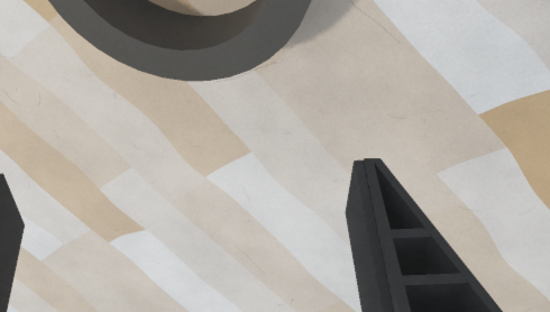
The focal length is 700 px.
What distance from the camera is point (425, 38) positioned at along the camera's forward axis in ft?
0.813

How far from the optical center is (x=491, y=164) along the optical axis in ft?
0.912

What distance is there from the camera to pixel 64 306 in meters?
0.431

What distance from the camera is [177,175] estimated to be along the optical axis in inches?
12.85

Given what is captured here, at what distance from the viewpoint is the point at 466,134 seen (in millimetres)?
271

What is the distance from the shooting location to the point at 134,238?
367 mm

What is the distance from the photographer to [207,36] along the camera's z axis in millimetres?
250

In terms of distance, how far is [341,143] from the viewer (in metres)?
0.289

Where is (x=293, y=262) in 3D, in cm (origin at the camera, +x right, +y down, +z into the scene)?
(0.9, 5.2, 34.8)

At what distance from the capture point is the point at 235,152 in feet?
1.008
